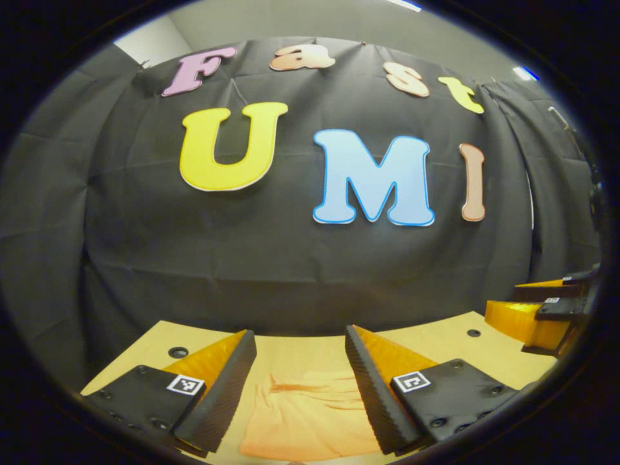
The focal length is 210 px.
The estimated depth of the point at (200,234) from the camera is 20.8 inches.
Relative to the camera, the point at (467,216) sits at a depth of 21.3 inches.
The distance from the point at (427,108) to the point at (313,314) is 35.3 inches.
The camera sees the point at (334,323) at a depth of 22.2 inches.
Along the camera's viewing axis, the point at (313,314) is 22.0 inches out.
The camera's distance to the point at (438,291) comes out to 22.5 inches.
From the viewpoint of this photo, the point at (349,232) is 22.2 inches away.
